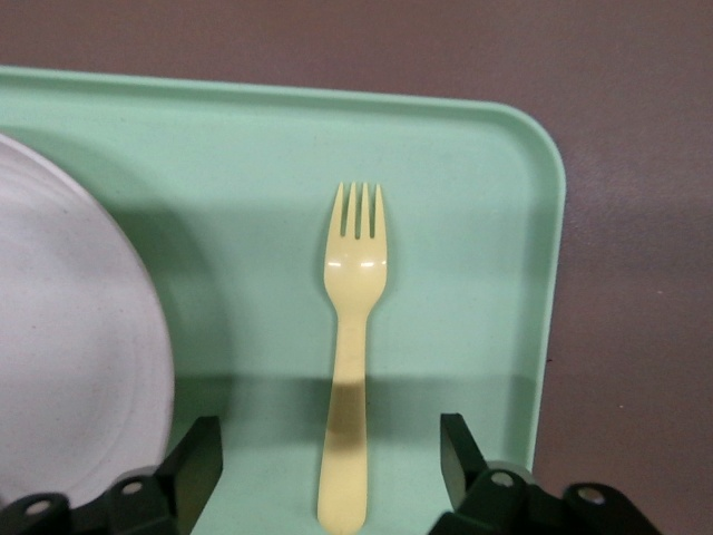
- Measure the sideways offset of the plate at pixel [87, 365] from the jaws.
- Maybe 107 mm left.
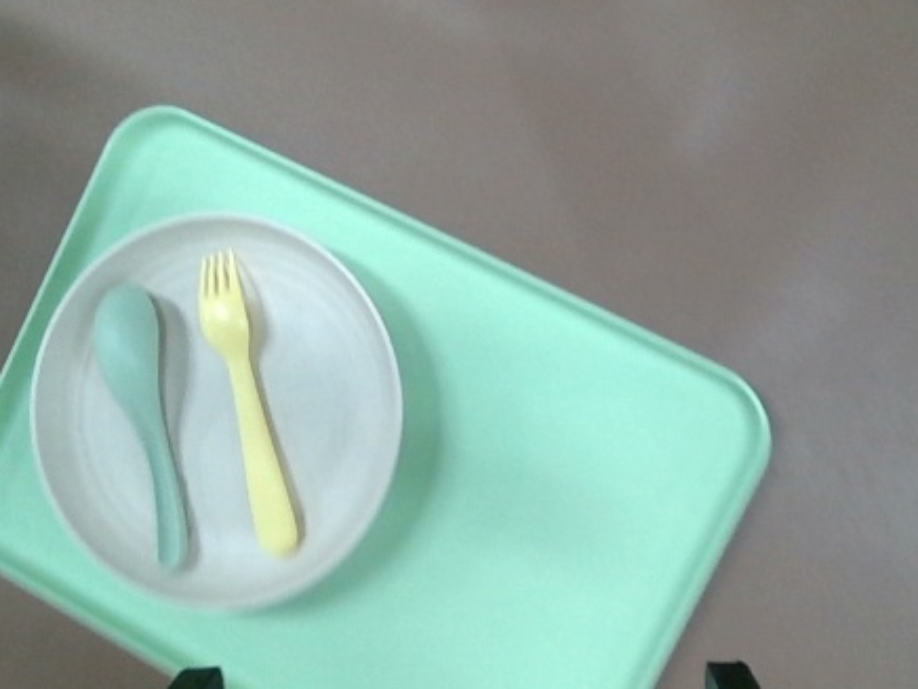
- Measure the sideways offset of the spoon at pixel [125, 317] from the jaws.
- Maybe 180 mm left.
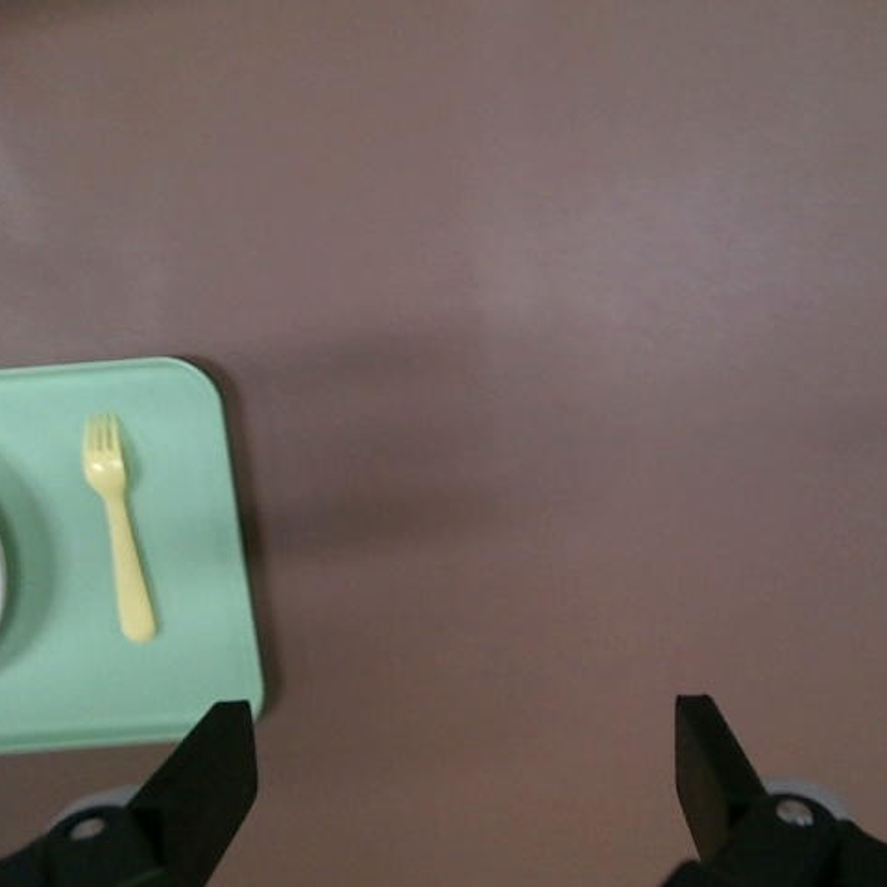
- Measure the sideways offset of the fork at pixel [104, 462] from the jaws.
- Maybe 257 mm left.
